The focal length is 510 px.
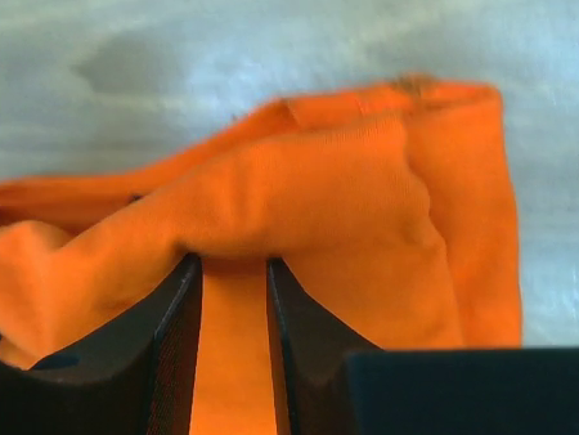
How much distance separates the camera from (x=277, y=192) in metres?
0.14

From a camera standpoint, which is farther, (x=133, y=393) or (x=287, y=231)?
(x=287, y=231)

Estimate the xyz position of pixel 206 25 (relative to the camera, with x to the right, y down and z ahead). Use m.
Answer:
(-0.029, -0.067, 0.171)

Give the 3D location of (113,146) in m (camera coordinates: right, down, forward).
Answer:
(-0.069, -0.028, 0.191)

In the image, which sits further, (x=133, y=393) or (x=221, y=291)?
(x=221, y=291)

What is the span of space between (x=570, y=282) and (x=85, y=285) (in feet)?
0.49

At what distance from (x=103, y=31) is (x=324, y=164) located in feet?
0.34

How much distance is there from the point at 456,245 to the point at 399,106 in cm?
4.5

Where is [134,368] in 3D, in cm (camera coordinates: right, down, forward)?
(-2.2, 2.1, 7.1)

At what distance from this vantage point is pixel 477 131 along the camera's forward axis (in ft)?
0.48

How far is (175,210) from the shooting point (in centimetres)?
14.2

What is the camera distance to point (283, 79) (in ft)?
0.56

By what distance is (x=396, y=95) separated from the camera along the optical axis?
0.515 feet

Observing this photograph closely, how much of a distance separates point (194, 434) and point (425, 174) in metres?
0.12

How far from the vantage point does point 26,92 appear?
0.19 metres

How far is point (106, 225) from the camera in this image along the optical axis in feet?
0.47

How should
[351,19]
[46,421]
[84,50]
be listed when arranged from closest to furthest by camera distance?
[46,421]
[351,19]
[84,50]

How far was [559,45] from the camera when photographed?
15.0cm

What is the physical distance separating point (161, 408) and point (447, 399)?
6.7cm

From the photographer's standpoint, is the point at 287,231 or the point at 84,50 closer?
the point at 287,231

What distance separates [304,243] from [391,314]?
0.04 m

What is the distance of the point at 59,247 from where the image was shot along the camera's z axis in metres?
0.15

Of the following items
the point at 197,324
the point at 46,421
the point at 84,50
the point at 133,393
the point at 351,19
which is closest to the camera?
the point at 46,421
